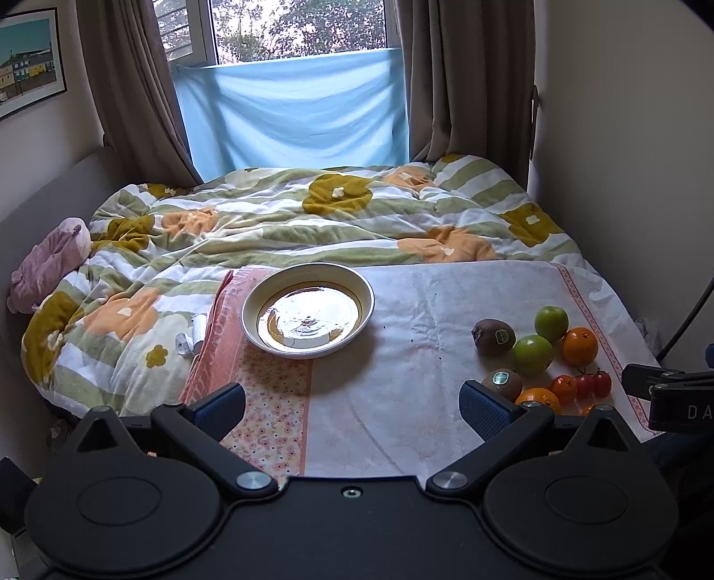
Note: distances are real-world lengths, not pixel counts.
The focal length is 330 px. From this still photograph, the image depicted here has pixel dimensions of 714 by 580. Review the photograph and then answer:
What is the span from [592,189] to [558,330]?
96.0cm

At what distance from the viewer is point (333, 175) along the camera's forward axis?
1.22 metres

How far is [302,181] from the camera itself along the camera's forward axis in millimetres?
1258

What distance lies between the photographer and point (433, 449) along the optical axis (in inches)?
13.56

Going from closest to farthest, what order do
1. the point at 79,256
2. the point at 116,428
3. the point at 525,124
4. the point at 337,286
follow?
1. the point at 116,428
2. the point at 337,286
3. the point at 79,256
4. the point at 525,124

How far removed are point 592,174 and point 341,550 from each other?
1.39 metres

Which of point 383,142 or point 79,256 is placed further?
point 383,142

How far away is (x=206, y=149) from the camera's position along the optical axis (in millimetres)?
1534

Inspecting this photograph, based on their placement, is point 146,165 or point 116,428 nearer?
point 116,428

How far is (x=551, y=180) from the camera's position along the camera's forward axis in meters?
1.24

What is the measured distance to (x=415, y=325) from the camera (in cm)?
48.8

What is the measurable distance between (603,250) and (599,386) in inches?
36.03

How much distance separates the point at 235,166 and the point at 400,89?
960mm

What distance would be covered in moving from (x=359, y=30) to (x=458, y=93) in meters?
0.61

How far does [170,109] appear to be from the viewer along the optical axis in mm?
1251

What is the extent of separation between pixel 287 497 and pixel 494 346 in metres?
0.41

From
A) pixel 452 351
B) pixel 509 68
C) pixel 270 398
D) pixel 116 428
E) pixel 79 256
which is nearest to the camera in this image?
pixel 116 428

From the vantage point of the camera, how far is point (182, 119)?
1.33 metres

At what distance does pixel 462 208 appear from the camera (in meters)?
1.04

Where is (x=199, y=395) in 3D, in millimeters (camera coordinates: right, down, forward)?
(-193, 108, 382)

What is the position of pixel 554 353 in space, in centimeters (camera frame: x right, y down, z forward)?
(27.0, 5.7, 38.3)

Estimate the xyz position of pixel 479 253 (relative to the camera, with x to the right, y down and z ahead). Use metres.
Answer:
(0.367, -0.163, 0.899)

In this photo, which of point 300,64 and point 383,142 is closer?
point 300,64
